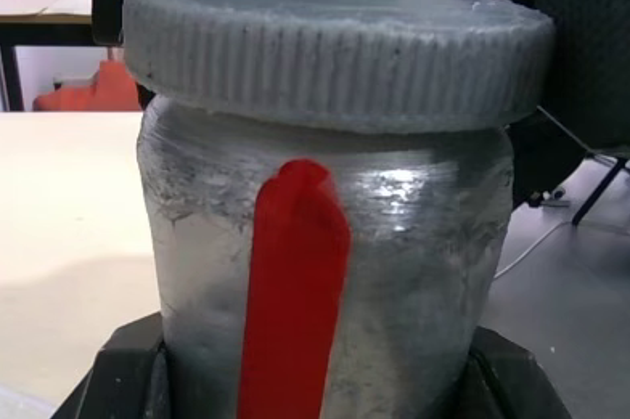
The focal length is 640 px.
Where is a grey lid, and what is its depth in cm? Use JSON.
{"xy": [277, 48], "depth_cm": 5.8}
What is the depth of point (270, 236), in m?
0.064
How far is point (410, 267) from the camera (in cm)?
6.6
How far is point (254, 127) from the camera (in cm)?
6.3
